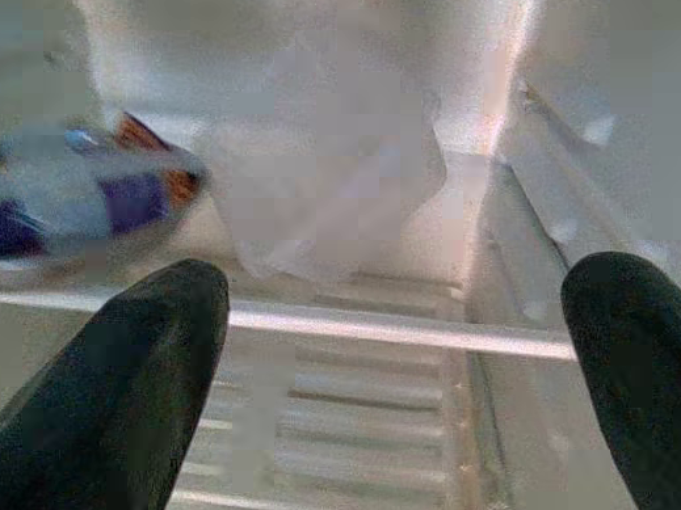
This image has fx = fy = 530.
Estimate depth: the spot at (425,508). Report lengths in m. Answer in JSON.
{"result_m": 0.332}
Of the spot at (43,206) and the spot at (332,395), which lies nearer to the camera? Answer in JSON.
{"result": "spot at (43,206)"}
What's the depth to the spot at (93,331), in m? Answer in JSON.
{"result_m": 0.070}
